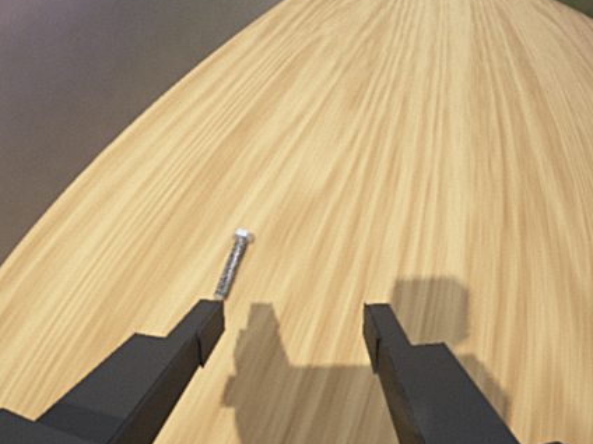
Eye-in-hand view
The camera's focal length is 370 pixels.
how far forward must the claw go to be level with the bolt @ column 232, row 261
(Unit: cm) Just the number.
7.8
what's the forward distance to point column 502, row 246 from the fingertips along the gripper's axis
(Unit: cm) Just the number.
12.9
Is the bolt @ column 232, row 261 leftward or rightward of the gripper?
left
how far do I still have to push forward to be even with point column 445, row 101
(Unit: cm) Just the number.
28.0
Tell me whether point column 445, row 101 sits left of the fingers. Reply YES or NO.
NO.
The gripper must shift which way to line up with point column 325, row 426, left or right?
right
